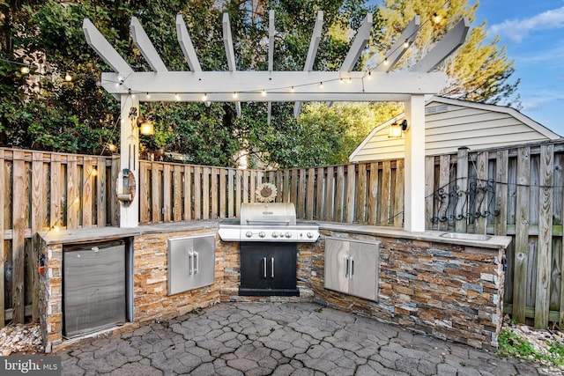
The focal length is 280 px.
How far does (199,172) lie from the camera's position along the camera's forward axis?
4.26m

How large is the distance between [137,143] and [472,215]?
3945mm

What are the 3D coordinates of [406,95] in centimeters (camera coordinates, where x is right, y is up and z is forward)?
(146, 109, 327)

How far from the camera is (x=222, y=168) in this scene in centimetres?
455

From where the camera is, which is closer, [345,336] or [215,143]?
[345,336]

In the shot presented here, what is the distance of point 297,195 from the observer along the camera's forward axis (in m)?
4.62

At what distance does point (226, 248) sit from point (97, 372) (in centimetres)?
179

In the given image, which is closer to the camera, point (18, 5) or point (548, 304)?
point (548, 304)

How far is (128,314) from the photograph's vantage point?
9.72 ft

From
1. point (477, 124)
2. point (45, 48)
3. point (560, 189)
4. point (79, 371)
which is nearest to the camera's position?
point (79, 371)

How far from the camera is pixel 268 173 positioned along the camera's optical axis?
16.5 feet

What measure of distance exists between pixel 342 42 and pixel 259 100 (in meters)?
3.70

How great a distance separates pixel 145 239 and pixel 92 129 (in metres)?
2.65

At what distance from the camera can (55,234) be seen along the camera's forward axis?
2.75 metres

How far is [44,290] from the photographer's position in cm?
250

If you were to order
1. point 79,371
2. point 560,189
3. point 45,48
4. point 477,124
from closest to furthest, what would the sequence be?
point 79,371 < point 560,189 < point 45,48 < point 477,124

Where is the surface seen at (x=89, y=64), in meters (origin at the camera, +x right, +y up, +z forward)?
(-3.11, 2.00, 4.50)

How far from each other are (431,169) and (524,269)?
4.38ft

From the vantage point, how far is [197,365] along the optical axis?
2.22 m

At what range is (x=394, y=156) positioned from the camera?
5.95 metres

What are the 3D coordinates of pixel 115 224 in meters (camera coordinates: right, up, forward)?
(-2.09, -0.45, 3.48)

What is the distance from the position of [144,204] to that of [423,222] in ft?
11.5

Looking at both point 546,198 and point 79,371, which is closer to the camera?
point 79,371
